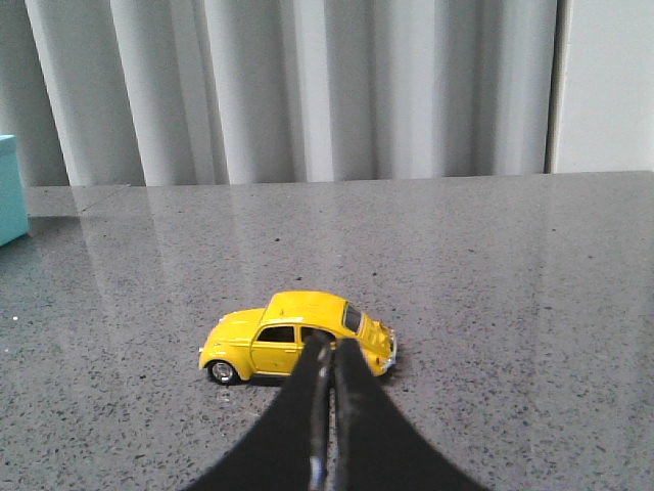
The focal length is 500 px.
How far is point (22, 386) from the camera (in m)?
0.288
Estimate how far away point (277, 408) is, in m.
0.079
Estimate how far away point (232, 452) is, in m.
0.068
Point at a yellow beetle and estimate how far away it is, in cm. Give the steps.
Pixel: (255, 342)
Opposite edges: (207, 340), (390, 329)
Size in pixels = √((390 − 207)² + (340 − 329)²) = 183 px
Physical size ≈ 10.5 cm
Distance = focal length × physical size / size in pixels = 500 × 10.5 / 183 = 28.7 cm
